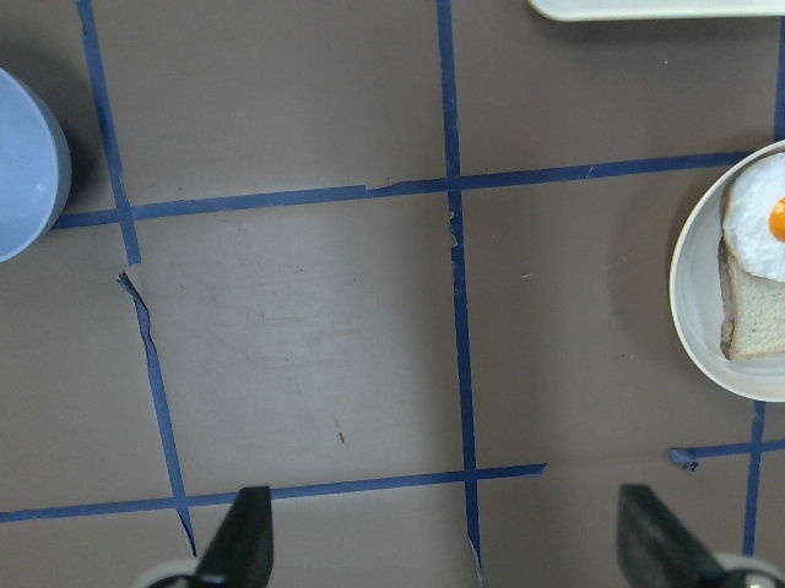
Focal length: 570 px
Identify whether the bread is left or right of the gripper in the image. right
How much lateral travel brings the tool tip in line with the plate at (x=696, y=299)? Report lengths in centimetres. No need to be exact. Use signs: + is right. 21
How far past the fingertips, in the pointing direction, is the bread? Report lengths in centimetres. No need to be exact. 26
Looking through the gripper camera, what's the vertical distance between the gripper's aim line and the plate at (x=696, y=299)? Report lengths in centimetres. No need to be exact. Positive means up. 3
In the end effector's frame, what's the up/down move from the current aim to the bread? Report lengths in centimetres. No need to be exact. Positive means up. 3
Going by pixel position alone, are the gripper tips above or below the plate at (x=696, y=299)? below
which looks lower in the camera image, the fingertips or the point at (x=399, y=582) the point at (x=399, y=582)
